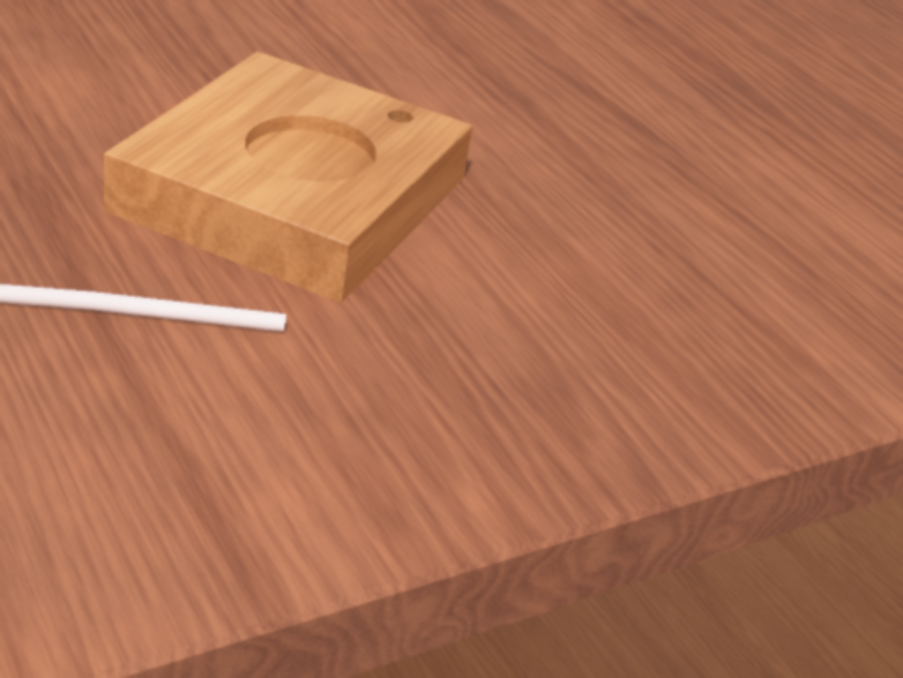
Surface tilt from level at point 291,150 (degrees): 0°
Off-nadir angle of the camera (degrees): 54°
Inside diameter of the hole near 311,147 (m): 0.04 m
